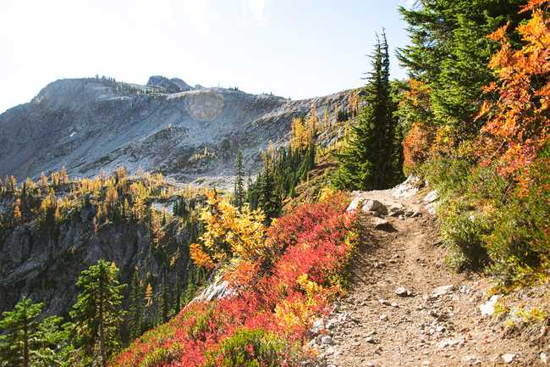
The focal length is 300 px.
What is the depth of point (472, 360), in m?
5.645
